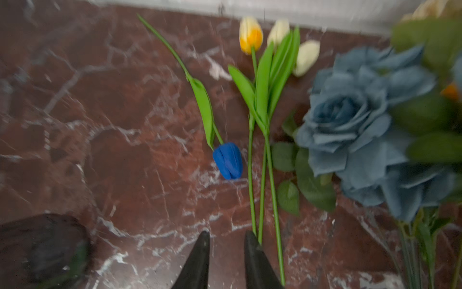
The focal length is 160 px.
Relative to the gripper, the yellow tulip at (251, 33) is on the right.
I need to move sideways to line up with the white tulip at (279, 30), and the move is 7.2 cm to the right.
To line the gripper up with the thin green tulip stem at (267, 139), it needs to move 5.3 cm to the right.
